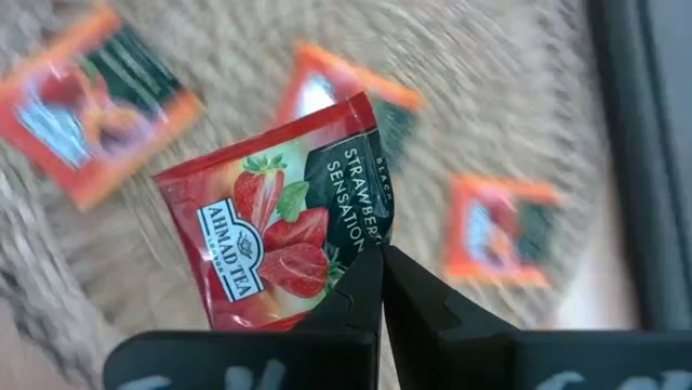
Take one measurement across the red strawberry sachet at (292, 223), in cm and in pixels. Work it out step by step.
Actual size ≈ 6.8 cm
Edges: (190, 264), (390, 185)
Size in the image = √((390 - 190)² + (264 - 185)²) = 215 px
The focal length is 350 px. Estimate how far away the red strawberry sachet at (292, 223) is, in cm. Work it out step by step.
Distance = focal length × actual size / size in the image = 350 × 6.8 / 215 = 11.1 cm
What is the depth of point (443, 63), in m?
0.218
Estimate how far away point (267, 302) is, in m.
0.111
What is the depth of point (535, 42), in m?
0.240
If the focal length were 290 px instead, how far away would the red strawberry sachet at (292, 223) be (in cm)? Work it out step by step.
Distance = focal length × actual size / size in the image = 290 × 6.8 / 215 = 9.2 cm
